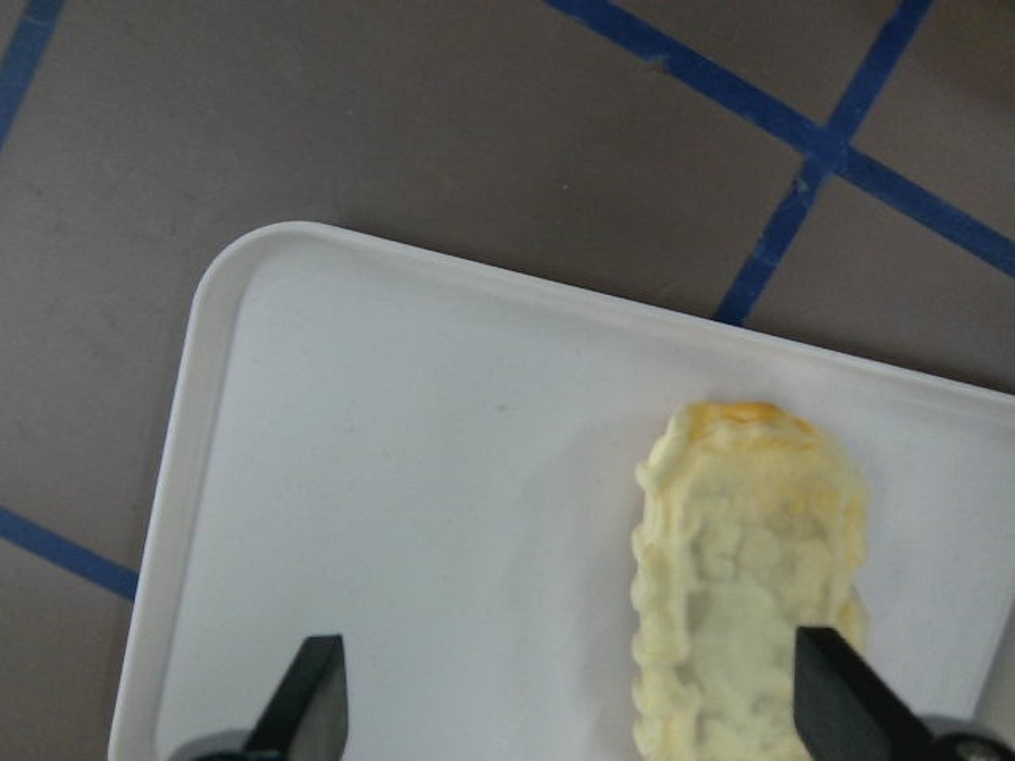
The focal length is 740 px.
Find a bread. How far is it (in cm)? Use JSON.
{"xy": [749, 539], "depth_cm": 21.4}
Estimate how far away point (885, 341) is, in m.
0.24
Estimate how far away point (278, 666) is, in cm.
25.5
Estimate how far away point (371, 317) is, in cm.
23.9
